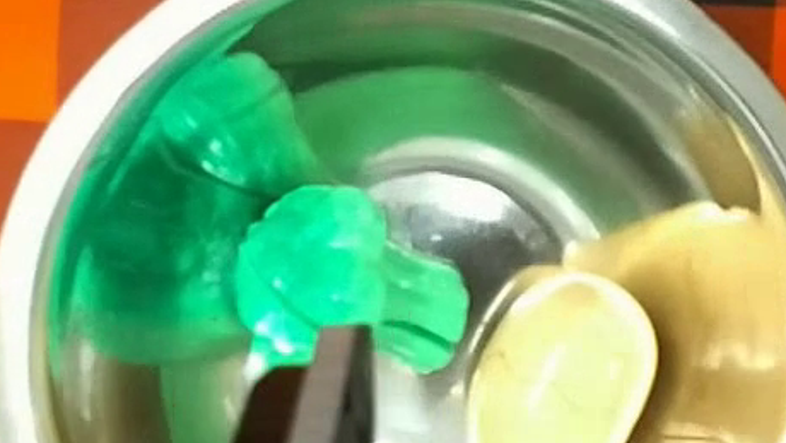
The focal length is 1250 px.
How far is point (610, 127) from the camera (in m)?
0.318
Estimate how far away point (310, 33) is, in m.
0.306
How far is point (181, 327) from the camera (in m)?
0.345
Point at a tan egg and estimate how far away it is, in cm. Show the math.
Pixel: (568, 346)
Opposite edges: (478, 352), (631, 429)
Size in the image = √((631 − 478)² + (429 − 352)²) = 171 px
True size ≈ 4.4 cm
Depth = focal length × true size ÷ size in the image = 1250 × 4.4 ÷ 171 = 32.2 cm
